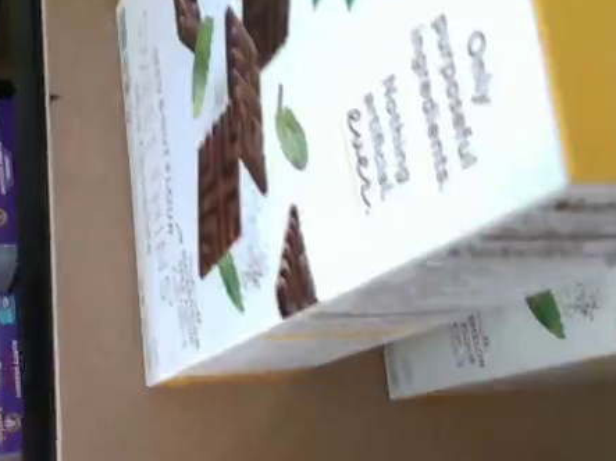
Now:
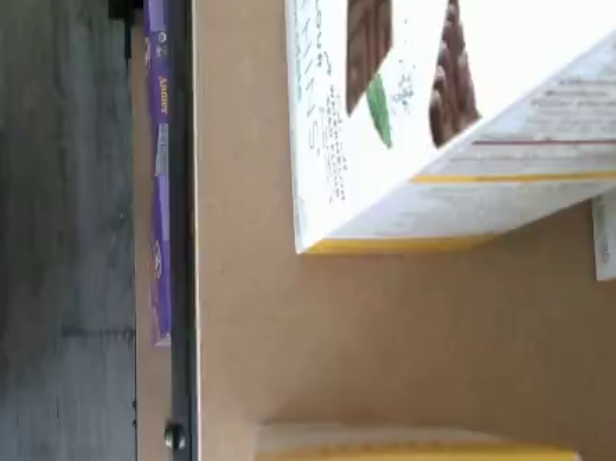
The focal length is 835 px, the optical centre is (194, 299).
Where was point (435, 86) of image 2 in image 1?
[281, 273]
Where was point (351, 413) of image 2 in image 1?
out of view
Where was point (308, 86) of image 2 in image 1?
[158, 246]
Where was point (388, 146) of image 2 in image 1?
[240, 310]
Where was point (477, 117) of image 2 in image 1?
[316, 301]
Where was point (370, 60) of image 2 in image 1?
[221, 240]
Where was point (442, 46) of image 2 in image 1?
[286, 245]
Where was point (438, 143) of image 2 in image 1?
[284, 315]
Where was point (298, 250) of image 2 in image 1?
[149, 382]
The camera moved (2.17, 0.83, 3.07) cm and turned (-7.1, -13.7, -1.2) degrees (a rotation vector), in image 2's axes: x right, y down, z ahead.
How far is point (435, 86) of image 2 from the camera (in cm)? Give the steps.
Match in image 1: (281, 273)
Lens distortion: small
With the camera's turn undone = (281, 273) rotated by (7.1, 13.7, 1.2) degrees = (496, 168)
Parallax in y = 168 − 86 = 82 px
Pixels from centre = 168 − 299 = -131 px
Depth = (focal length × move down − pixels from centre × move ahead) / parallax = (835 × 0.83 − (-131) × 3.07) / 82 = (693.05 − (-402.17)) / 82 = 1095.22 / 82 = 13.4 cm
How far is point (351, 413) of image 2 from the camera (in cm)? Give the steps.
Match in image 1: out of view, so can't triangulate
Estimated depth ≈ 25.0 cm
